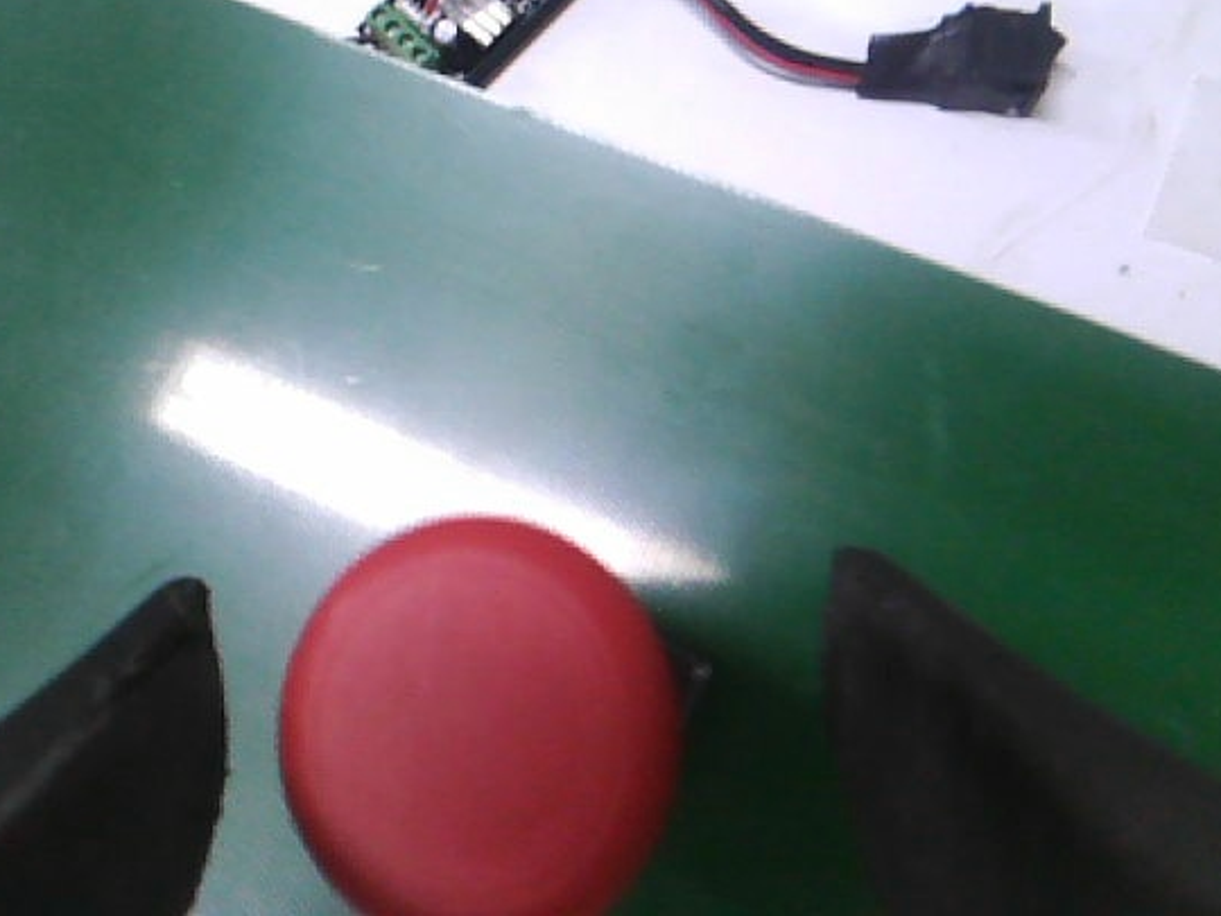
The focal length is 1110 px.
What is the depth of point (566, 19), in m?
0.28
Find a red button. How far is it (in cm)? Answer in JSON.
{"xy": [480, 700], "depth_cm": 10.0}
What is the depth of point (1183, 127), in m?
0.25
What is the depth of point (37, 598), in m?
0.19
